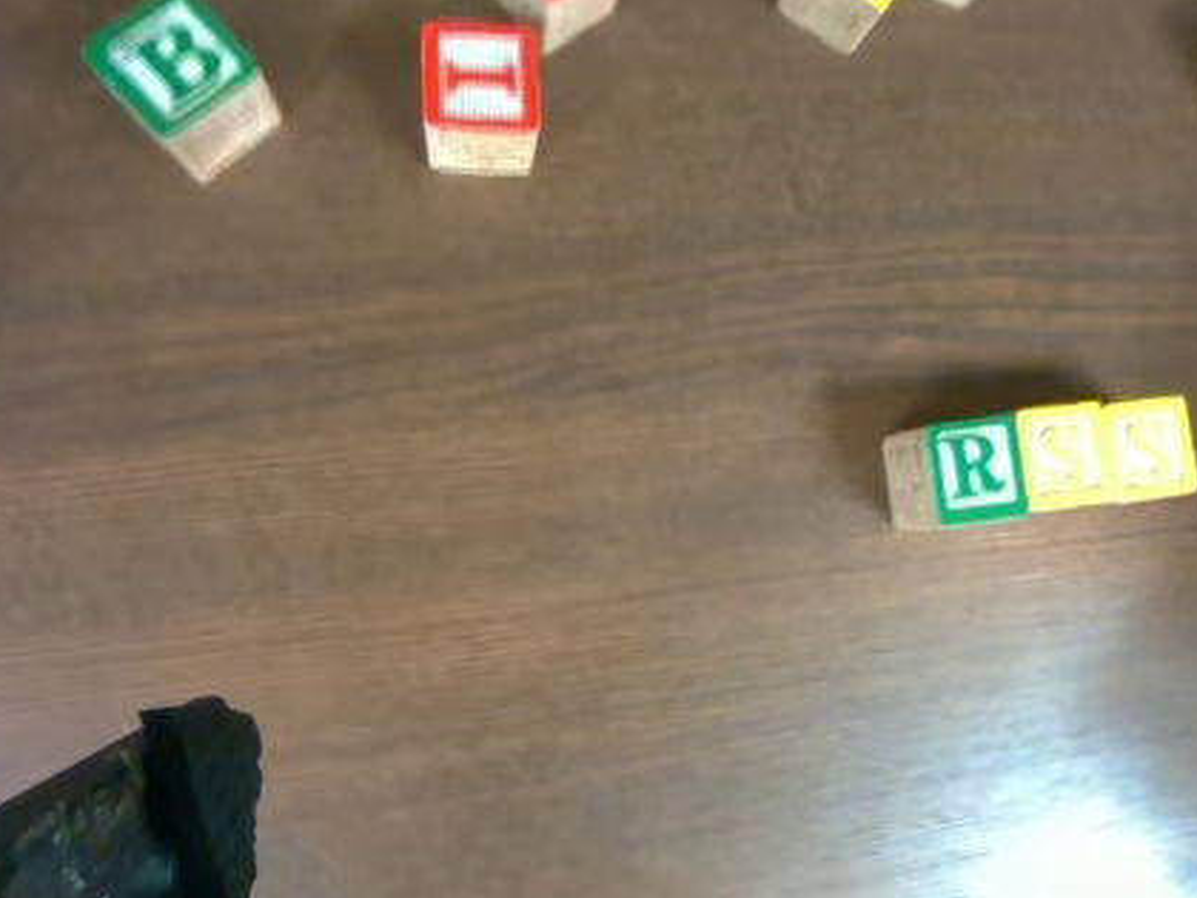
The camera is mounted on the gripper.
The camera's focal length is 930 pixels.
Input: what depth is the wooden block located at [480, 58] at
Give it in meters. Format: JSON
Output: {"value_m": 0.250}
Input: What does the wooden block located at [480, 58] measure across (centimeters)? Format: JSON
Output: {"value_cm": 3.0}
